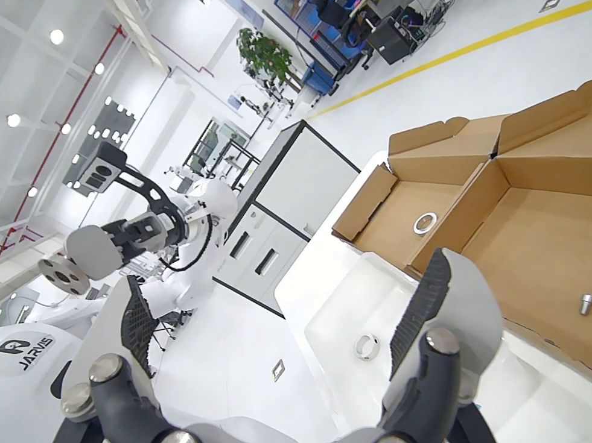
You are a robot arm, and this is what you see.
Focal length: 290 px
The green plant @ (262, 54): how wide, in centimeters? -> Probably around 56.5 centimeters.
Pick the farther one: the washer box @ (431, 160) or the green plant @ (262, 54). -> The green plant is further away.
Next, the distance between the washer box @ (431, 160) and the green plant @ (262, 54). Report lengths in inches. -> About 219.2 inches, straight-line.
